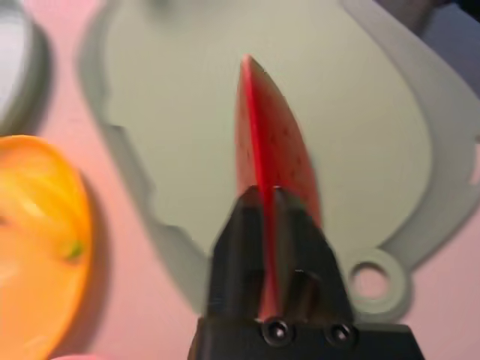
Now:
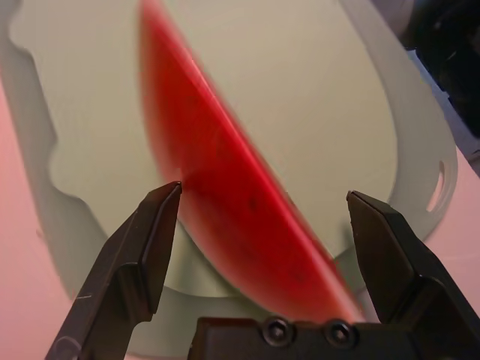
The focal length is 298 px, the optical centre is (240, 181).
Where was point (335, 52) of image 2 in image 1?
[353, 59]
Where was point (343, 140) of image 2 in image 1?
[375, 136]
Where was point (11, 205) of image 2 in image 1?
[130, 240]
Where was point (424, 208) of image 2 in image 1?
[466, 181]
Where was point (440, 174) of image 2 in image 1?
[477, 145]
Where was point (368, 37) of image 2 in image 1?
[382, 38]
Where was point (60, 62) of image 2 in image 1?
[140, 126]
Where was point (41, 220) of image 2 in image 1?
[152, 247]
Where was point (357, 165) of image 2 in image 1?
[392, 155]
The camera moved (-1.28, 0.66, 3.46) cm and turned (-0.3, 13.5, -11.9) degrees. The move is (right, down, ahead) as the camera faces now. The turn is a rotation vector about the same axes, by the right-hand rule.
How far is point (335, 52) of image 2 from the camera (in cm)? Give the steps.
In image 1: (353, 59)
Lens distortion: small
Corrected for the turn = (353, 59) rotated by (0.3, -13.5, 11.9) degrees = (299, 83)
Parallax in x = 299 - 335 = -36 px
Pixels from centre = 299 - 240 = 59 px
Depth = (focal length · move right - pixels from centre · move ahead) / parallax = (298 · (-1.28) - 59 · 3.46) / (-36) = (-381.44 - 204.14) / (-36) = -585.58 / (-36) = 16.3 cm
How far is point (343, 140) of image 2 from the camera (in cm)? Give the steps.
In image 1: (375, 136)
Lens distortion: small
Corrected for the turn = (375, 136) rotated by (0.3, -13.5, 11.9) degrees = (304, 158)
Parallax in x = 304 - 343 = -39 px
Pixels from centre = 304 - 240 = 64 px
Depth = (focal length · move right - pixels from centre · move ahead) / parallax = (298 · (-1.28) - 64 · 3.46) / (-39) = (-381.44 - 221.44) / (-39) = -602.88 / (-39) = 15.5 cm
